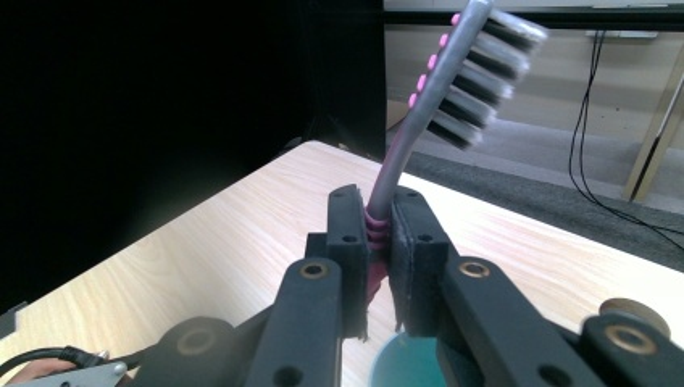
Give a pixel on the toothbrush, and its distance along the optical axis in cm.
(439, 89), 8.0 cm
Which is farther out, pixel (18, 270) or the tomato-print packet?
Not in the image.
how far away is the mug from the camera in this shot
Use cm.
Around 24.1 cm.
